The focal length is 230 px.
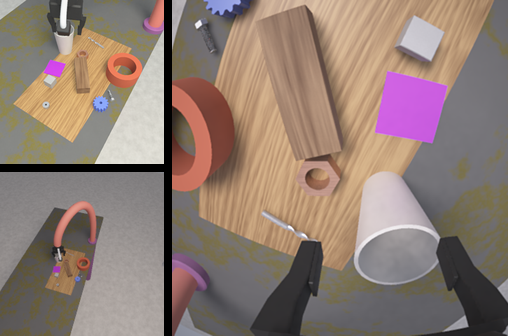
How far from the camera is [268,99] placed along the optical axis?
0.694ft

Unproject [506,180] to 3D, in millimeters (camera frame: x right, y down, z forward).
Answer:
(211, 17, 237)

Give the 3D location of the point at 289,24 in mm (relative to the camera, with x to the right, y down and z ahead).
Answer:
(-41, -109, 150)

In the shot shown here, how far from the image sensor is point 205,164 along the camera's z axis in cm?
19.2

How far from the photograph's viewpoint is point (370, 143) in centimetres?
22.6

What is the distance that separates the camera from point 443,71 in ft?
0.622

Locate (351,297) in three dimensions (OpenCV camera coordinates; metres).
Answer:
(0.015, 0.220, 0.347)

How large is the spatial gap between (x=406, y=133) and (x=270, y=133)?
0.448 ft

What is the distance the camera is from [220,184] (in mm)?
258

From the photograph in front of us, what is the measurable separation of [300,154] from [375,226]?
9.0 centimetres

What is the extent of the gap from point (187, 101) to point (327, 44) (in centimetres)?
13.4

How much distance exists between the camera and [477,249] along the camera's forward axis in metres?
0.291

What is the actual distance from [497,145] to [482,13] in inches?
5.83

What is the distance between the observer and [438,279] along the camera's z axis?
321mm

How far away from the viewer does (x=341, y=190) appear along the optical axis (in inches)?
9.91

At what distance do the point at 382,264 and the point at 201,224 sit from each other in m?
0.265

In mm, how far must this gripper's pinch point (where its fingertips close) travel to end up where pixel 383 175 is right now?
115

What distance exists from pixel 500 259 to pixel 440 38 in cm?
35.9

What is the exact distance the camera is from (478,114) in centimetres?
20.5
